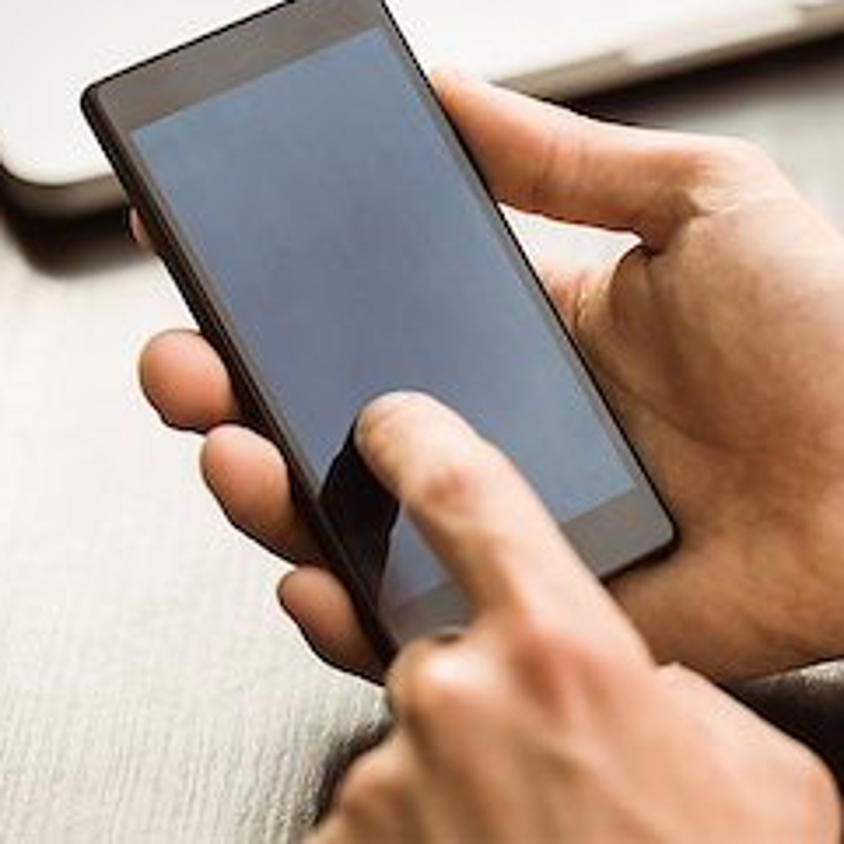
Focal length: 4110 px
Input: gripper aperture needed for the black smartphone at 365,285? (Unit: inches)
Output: Approx. 2.6 inches
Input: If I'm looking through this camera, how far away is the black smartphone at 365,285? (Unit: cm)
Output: Approx. 88.8 centimetres
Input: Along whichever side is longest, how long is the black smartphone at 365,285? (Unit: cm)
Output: Approx. 14.3 centimetres
